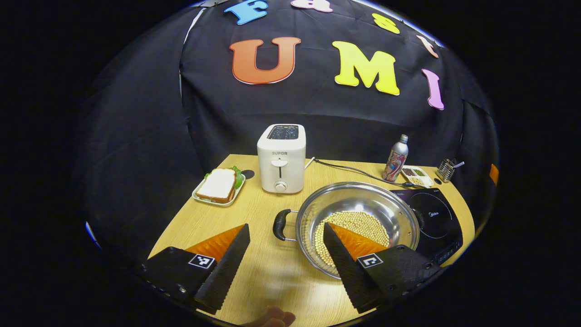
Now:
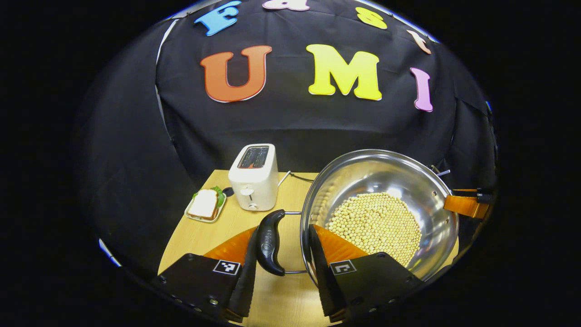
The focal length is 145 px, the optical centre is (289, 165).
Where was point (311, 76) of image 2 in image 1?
[337, 68]
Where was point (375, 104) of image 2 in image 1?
[393, 98]
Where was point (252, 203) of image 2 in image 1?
[280, 181]
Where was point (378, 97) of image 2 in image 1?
[397, 92]
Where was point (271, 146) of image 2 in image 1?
[300, 126]
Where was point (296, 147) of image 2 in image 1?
[319, 135]
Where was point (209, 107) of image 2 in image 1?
[233, 88]
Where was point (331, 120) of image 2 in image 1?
[354, 109]
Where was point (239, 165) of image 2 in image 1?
[270, 137]
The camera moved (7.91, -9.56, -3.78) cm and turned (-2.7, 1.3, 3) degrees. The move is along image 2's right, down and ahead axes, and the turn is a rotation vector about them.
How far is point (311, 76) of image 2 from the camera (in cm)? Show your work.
Match in image 1: (337, 68)
Lens distortion: too large to triangulate
Depth by eye ≈ 48.7 cm
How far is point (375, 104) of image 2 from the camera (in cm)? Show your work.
Match in image 1: (393, 98)
Lens distortion: too large to triangulate
Depth by eye ≈ 52.0 cm
